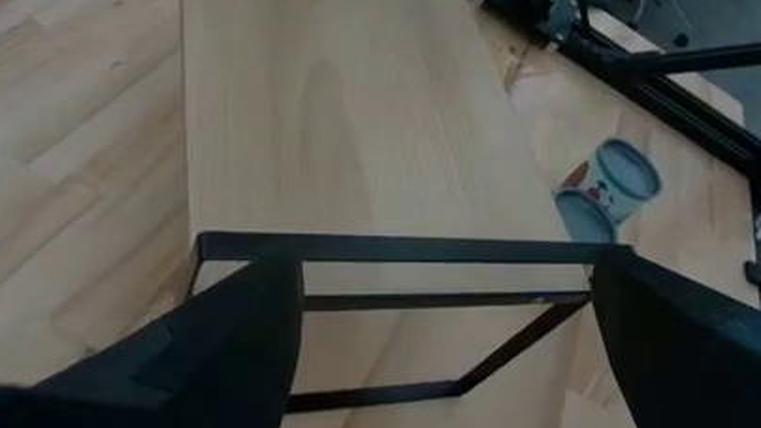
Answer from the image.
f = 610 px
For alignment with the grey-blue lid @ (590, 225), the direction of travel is right.
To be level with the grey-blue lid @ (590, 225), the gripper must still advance 0.358 m.
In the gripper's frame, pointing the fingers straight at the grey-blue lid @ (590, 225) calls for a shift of 0.141 m right and 0.154 m down.
